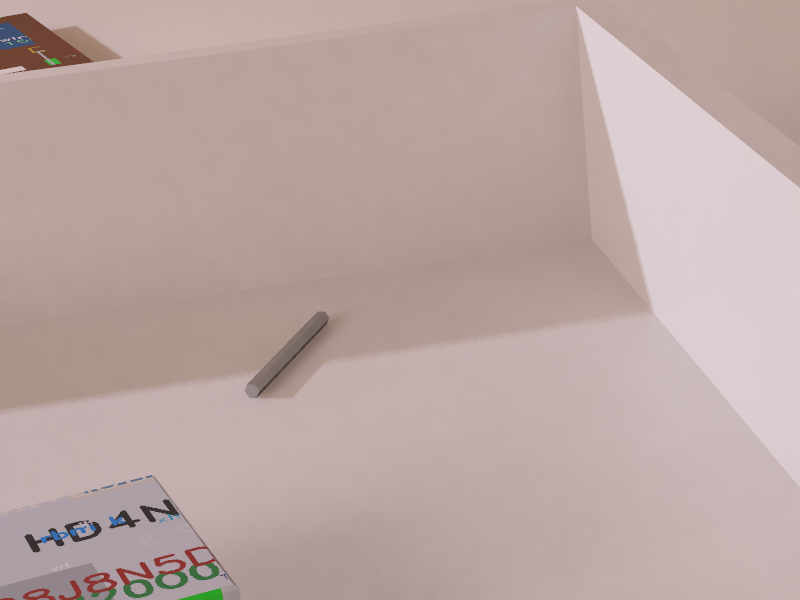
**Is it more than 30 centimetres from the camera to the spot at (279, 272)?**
Yes

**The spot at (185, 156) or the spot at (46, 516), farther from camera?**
The spot at (185, 156)

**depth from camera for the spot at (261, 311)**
61.2 centimetres

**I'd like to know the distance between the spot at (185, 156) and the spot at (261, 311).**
5.0 centimetres

